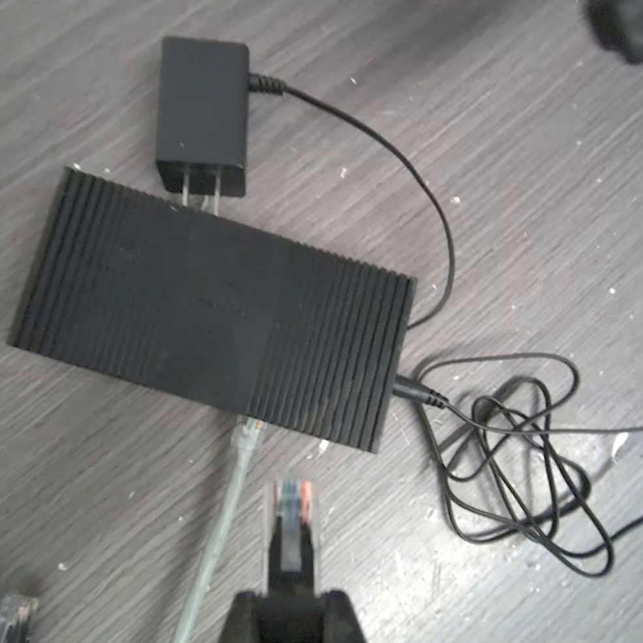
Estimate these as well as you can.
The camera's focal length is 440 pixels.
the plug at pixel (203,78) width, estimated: 0.035 metres.
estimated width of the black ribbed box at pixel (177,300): 0.065 metres.
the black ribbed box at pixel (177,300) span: 0.138 metres.
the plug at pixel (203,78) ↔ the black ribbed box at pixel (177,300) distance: 0.085 metres.
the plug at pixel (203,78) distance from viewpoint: 0.174 metres.
